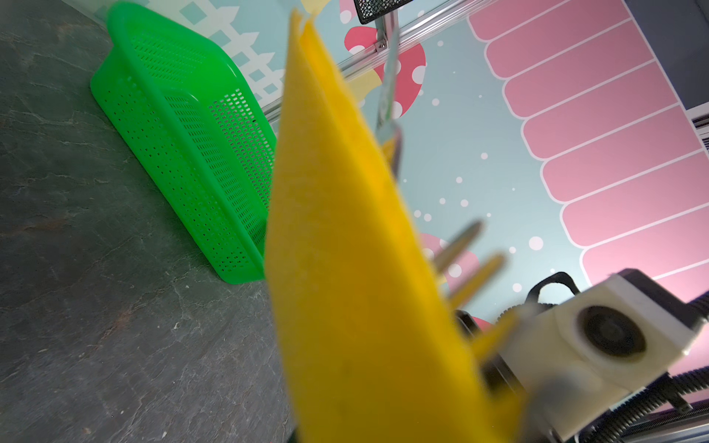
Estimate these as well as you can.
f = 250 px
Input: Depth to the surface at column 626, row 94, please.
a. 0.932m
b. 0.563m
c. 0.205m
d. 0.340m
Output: b
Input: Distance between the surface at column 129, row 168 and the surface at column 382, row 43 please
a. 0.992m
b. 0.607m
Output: b
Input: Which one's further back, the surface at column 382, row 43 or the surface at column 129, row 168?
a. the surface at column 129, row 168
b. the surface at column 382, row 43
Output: b
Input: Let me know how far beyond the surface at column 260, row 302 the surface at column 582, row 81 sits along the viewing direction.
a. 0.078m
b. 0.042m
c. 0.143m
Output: c
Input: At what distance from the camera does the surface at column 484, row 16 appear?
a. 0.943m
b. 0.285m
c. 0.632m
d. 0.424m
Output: c
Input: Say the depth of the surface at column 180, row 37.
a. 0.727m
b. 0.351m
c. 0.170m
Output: b
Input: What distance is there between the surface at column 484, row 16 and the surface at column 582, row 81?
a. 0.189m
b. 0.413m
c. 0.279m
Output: c
